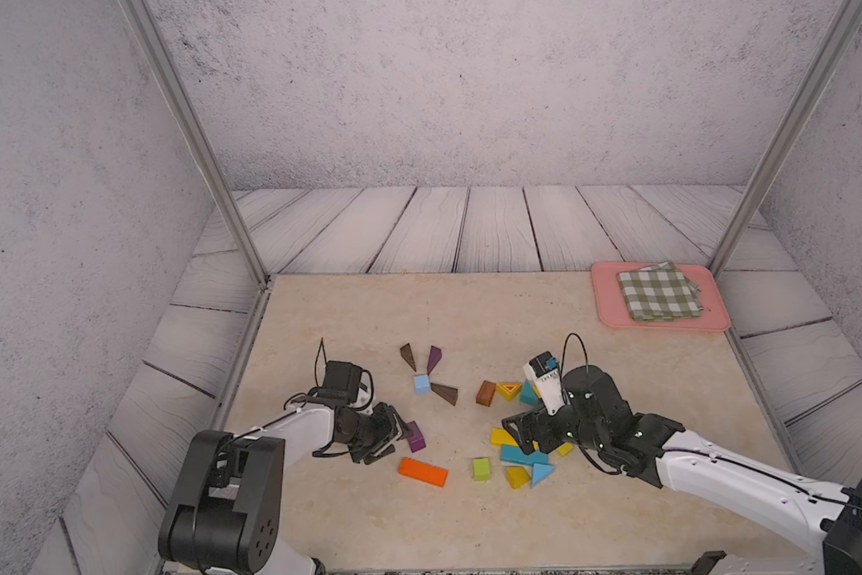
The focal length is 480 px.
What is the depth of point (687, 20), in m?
0.83
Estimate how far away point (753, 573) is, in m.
0.58
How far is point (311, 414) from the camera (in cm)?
64.1
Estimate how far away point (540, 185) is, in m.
1.08
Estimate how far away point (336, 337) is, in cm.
111.9
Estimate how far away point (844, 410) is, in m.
0.86
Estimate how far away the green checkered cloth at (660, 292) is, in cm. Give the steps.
True size ≈ 19.1 cm
Edge pixels: (623, 297), (698, 286)
Size in pixels = √((698 − 623)² + (297 − 286)²) = 76 px
Depth = focal length × true size / size in pixels = 480 × 19.1 / 76 = 120.6 cm
